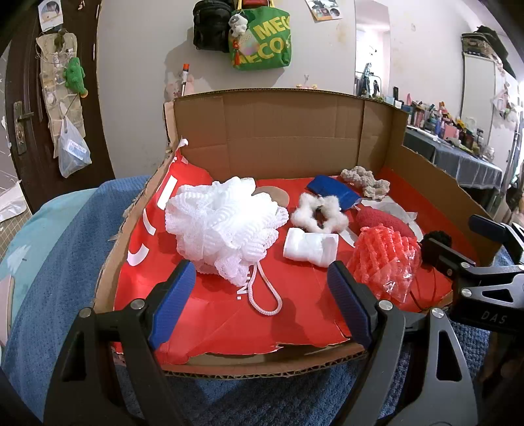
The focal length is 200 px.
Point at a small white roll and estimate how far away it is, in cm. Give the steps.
Location: (309, 246)
Edges: (284, 243), (337, 251)
Apparent span = √((337 - 284)² + (251 - 243)²) = 54 px
Actual span ≈ 4.6 cm
Distance from the camera = focal length · actual span / apparent span = 200 · 4.6 / 54 = 17.0 cm
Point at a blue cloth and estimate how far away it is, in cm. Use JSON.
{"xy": [331, 190], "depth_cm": 26.1}
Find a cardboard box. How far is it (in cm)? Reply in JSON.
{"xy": [288, 131], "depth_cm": 27.0}
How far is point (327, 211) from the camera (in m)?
0.214
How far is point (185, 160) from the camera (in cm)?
26.7
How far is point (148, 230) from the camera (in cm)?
15.6
